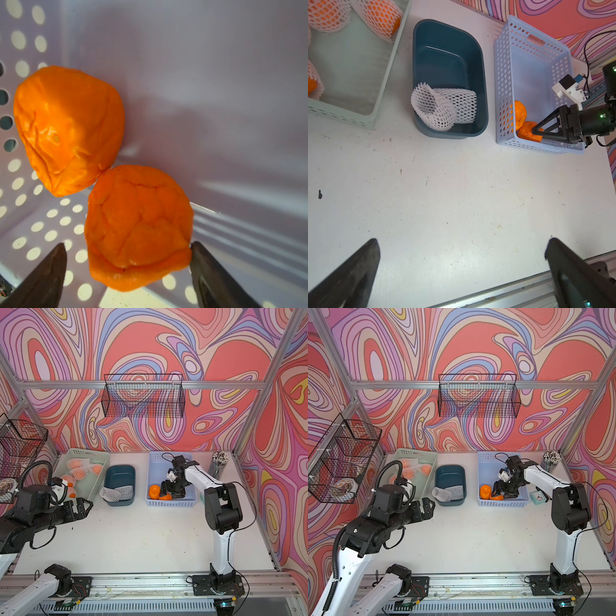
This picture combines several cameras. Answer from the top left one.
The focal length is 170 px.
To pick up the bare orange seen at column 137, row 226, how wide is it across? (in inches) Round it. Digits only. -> 2
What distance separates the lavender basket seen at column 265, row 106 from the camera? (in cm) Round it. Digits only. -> 9
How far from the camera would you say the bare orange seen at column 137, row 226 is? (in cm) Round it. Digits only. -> 9
